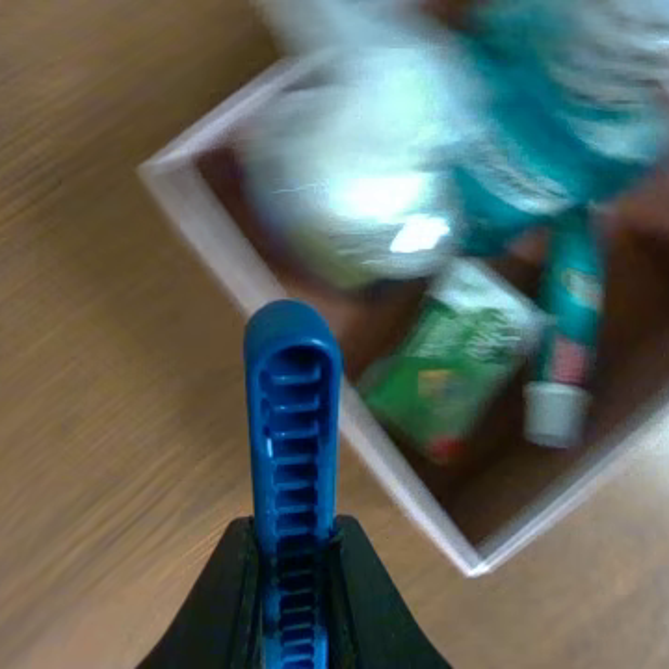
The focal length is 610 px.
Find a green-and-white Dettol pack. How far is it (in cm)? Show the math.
Pixel: (430, 389)
Edge pixels: (400, 432), (509, 284)
Span in pixels = sqrt((509 - 400)^2 + (432 - 284)^2) = 184 px
Physical span ≈ 8.8 cm
Distance from the camera = focal length * physical span / span in pixels = 610 * 8.8 / 184 = 29.2 cm
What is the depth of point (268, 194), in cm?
22.4
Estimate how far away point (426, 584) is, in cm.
30.8
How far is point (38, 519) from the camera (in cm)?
29.6
